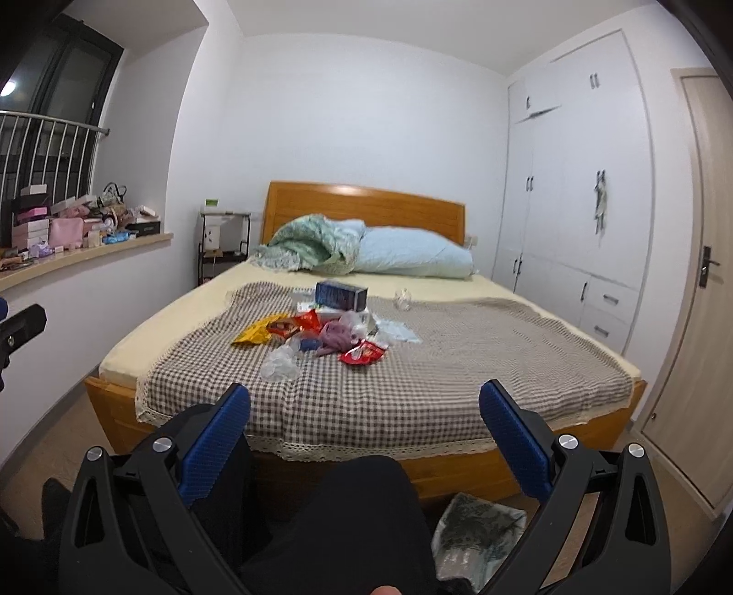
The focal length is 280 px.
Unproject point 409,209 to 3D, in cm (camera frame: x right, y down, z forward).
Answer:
(38.3, -80.9, 230.1)

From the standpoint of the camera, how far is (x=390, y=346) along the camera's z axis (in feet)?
2.34

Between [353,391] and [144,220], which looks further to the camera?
[144,220]

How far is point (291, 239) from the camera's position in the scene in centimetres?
150.8

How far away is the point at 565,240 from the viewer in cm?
160.6

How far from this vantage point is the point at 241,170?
207.2 centimetres

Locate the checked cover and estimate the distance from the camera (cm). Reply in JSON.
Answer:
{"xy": [412, 394], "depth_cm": 52.1}

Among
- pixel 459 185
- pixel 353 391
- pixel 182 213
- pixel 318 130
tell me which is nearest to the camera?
pixel 353 391

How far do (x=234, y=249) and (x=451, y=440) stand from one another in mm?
2235

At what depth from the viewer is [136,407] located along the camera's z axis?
0.39m

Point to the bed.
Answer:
(110,394)

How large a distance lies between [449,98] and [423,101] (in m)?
0.28

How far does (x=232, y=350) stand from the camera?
0.59 metres

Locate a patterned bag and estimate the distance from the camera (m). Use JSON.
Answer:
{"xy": [477, 531], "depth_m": 0.528}

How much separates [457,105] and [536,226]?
4.579ft

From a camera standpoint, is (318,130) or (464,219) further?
(464,219)

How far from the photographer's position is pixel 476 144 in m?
2.25

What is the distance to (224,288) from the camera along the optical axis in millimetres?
1058

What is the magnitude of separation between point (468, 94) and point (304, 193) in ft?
6.34

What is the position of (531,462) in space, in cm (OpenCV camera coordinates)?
(5.7, 5.4, 7.2)
